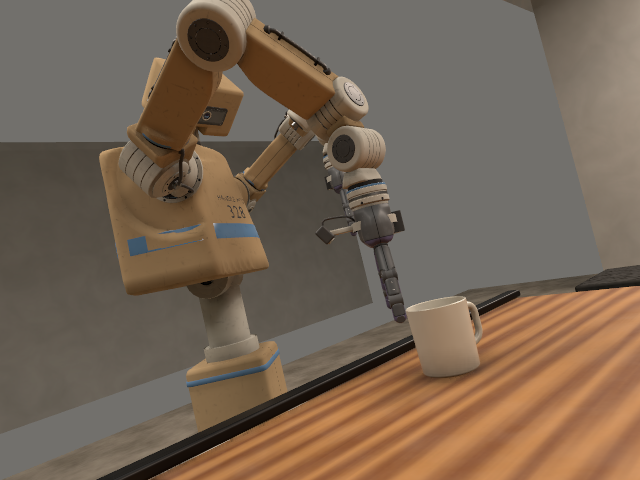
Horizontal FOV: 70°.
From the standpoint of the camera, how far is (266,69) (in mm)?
633

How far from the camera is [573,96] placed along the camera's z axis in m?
4.608

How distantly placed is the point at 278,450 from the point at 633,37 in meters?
5.104

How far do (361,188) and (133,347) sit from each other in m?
6.011

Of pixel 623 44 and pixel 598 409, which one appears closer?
pixel 598 409

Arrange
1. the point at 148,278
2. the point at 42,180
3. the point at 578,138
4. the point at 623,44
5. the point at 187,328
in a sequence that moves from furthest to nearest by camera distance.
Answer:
1. the point at 187,328
2. the point at 42,180
3. the point at 578,138
4. the point at 623,44
5. the point at 148,278

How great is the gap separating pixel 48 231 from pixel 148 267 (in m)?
5.540

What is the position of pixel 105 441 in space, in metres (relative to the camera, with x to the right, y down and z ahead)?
(-1.706, 1.602, 3.644)

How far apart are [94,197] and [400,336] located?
4.256 meters

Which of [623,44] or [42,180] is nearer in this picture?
[623,44]

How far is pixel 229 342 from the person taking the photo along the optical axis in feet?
3.402

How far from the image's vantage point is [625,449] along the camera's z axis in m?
0.362

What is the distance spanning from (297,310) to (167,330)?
222.4 centimetres

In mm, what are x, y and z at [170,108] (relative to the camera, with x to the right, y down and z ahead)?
(-227, -200, 695)

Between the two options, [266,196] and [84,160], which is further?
[266,196]

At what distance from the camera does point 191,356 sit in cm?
638.7

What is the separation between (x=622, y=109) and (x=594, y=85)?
35.7 centimetres

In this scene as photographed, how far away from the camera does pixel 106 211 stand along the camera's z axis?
19.804 feet

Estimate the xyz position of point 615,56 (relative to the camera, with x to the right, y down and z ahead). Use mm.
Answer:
(2771, -1720, 4296)

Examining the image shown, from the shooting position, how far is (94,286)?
18.937 ft

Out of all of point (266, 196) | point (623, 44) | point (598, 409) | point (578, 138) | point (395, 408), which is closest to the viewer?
point (598, 409)

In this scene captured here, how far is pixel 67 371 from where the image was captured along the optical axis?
17.754 feet

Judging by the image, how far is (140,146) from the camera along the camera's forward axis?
0.746 meters
